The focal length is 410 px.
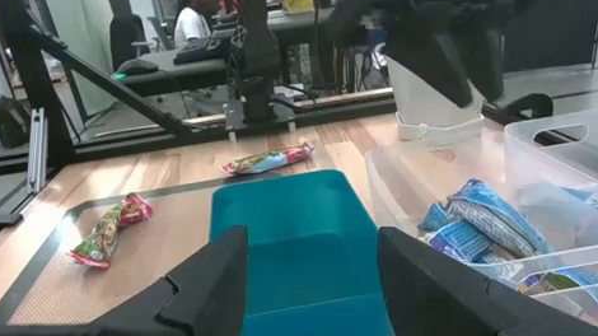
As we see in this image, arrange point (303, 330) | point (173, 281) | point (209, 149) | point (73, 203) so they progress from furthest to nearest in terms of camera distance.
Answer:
point (209, 149) > point (73, 203) > point (303, 330) > point (173, 281)

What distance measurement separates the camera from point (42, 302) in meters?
0.372

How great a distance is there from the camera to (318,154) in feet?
2.048

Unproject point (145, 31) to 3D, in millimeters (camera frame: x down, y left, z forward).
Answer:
(-1236, 1388, 3649)

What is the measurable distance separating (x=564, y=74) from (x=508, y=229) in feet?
13.930

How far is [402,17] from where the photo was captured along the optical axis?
0.310 meters

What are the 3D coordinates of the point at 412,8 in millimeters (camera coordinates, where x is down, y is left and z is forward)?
(-113, -80, 297)

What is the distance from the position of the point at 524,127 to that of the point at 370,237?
208mm

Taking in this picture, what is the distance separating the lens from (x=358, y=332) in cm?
25.6

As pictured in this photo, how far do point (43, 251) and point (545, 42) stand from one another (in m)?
4.308

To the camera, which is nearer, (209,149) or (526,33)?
(209,149)

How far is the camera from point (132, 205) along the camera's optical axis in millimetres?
492

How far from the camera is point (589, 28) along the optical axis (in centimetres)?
373.6

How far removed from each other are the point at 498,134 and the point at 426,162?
5.43 inches

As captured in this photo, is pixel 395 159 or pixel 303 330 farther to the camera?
pixel 395 159

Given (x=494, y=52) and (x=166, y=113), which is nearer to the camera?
(x=494, y=52)

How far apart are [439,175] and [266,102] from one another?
1.114ft

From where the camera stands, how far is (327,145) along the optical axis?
2.142 ft

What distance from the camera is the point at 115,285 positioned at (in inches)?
15.15

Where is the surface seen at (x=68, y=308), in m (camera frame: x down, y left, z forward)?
(0.128, 0.210, 0.361)

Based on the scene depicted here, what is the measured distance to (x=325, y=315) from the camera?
245mm

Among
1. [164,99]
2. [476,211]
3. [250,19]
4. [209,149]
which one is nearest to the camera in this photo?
[476,211]

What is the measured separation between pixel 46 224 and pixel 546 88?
3960mm
